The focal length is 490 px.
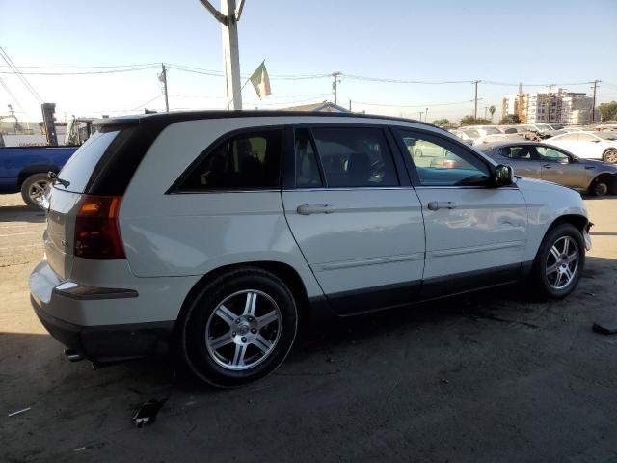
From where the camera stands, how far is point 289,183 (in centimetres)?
328

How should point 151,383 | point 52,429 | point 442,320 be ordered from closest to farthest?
point 52,429, point 151,383, point 442,320

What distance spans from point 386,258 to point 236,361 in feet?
4.26

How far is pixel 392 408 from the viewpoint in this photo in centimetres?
296

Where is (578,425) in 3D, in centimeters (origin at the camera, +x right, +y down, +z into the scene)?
(152, 109, 275)

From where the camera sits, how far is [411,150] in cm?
391

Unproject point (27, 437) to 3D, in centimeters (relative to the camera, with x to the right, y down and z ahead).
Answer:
(-155, 114, 270)

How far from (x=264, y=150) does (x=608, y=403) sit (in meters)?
2.66

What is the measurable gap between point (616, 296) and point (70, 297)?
4907 millimetres

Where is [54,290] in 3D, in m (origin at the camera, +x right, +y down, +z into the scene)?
(-1.50, 0.35, 2.89)

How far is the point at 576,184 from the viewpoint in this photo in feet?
41.8

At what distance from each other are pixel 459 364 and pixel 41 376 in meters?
2.94

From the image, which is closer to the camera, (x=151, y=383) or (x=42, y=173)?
(x=151, y=383)

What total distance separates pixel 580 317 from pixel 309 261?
271cm

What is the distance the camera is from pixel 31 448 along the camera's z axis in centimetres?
261

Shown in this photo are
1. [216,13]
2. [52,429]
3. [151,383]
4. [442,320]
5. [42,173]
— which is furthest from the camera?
[42,173]

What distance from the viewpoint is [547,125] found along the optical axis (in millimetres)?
43906

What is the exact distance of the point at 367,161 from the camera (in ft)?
12.1

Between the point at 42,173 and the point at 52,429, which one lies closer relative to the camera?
the point at 52,429

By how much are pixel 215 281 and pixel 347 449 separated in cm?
122

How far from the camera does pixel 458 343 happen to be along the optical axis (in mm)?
3861

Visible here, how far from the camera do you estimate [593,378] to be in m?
3.28

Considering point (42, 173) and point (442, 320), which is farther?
point (42, 173)
